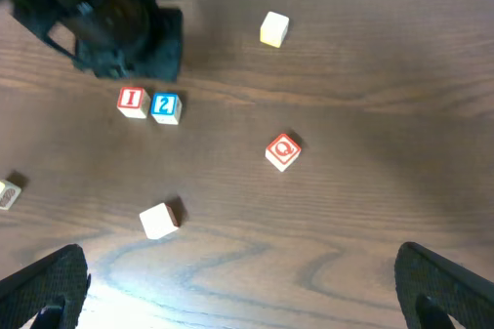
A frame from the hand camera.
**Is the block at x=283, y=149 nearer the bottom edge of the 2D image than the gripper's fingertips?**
no

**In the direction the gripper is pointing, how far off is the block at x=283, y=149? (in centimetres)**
26.9 cm

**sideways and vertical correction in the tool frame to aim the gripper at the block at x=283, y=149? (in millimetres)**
54 mm to the right, 81 mm down

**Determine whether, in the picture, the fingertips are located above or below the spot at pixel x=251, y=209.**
below

